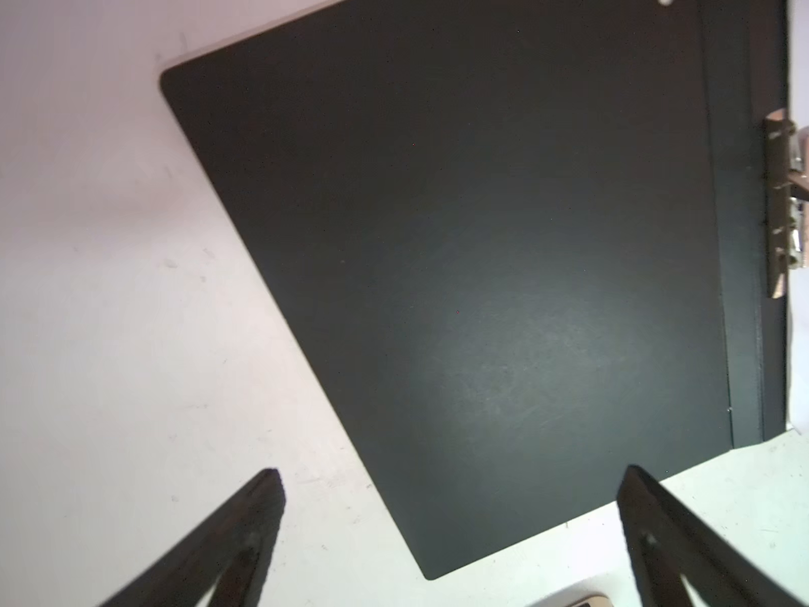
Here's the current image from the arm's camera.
> Figure out the distance from the fingertips to the metal clip located at (781, 205). I need it in cm. A rough figure will do. Number only.
23
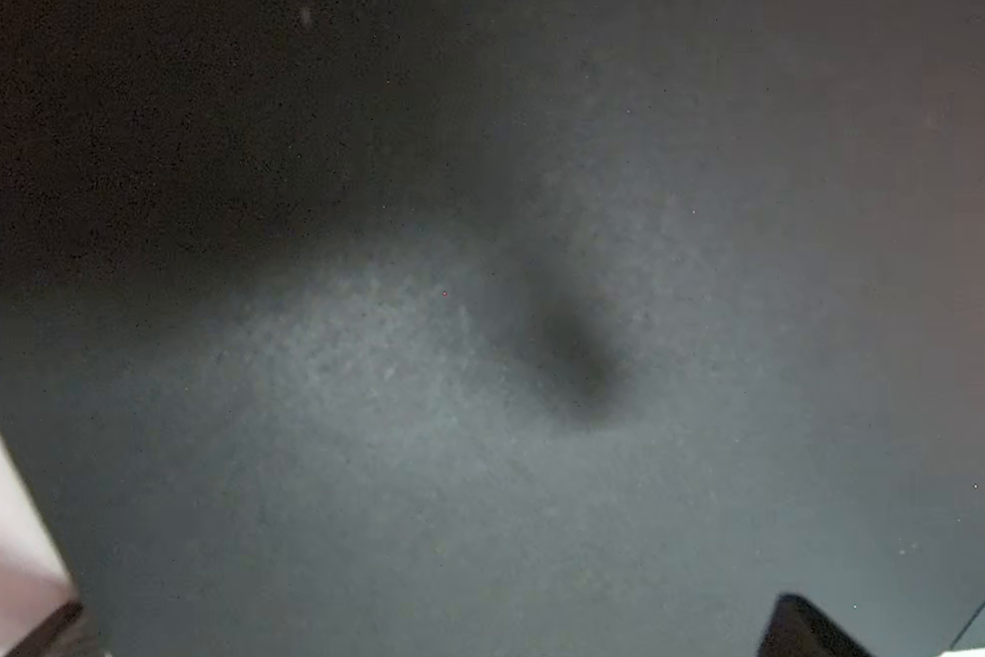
> Figure out the distance from the fingertips to the folder located at (391, 94). I need it in cm. A rough figure will do. Number only.
7
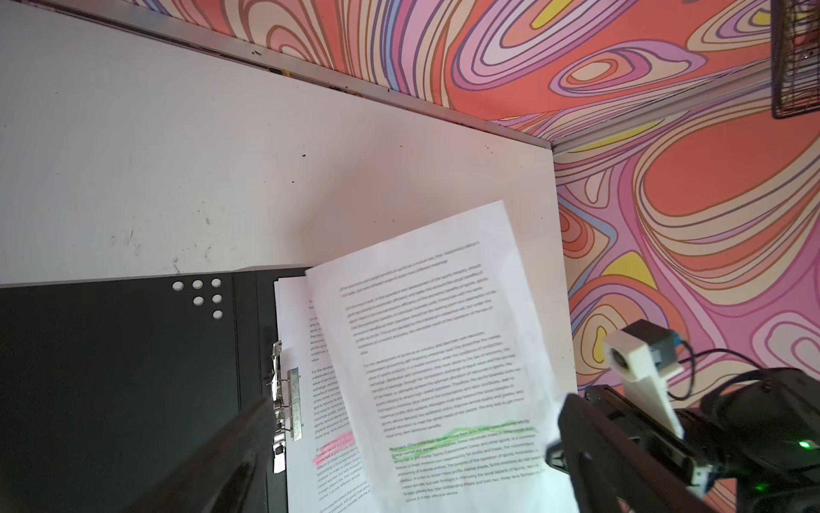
> Figure out the distance from the fingertips to the metal clip located at (284, 400). I need it in cm. A rough figure will do. Number only.
28
